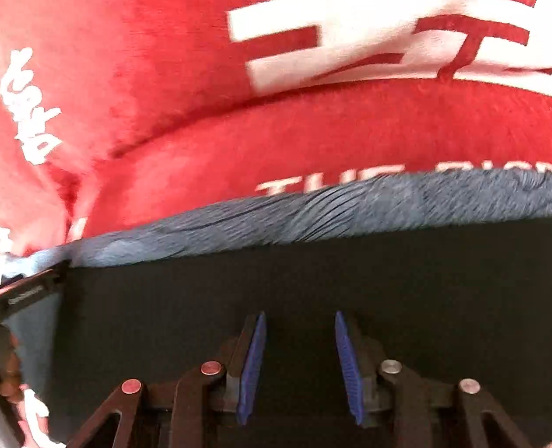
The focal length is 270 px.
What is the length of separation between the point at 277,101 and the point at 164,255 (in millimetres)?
154

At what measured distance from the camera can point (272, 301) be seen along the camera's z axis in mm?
123

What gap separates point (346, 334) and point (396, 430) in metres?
0.04

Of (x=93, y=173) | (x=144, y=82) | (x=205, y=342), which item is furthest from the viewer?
(x=93, y=173)

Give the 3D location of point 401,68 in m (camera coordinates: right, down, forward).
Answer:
(0.096, -0.128, 0.171)

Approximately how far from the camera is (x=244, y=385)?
0.07 m

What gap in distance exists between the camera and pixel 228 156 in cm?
20.5

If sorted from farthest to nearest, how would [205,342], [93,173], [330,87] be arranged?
1. [93,173]
2. [330,87]
3. [205,342]

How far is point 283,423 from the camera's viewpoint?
0.290ft

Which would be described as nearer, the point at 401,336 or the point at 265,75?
the point at 401,336

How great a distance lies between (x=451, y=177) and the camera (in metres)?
0.11

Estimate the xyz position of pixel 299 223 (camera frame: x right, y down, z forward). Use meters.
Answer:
(0.012, 0.000, 0.133)

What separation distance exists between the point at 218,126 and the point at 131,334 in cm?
18.0

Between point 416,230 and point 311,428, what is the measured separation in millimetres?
103

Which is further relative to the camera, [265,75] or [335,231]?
[265,75]

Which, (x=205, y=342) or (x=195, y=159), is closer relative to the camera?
(x=205, y=342)

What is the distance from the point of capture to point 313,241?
133 millimetres

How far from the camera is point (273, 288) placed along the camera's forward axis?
0.415 ft

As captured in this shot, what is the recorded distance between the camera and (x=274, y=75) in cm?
16.8

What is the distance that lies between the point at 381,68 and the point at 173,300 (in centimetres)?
22.0

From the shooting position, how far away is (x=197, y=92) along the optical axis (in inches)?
6.93

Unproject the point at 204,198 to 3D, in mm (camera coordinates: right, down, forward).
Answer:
(-53, -19, 195)

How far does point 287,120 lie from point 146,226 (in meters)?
0.13
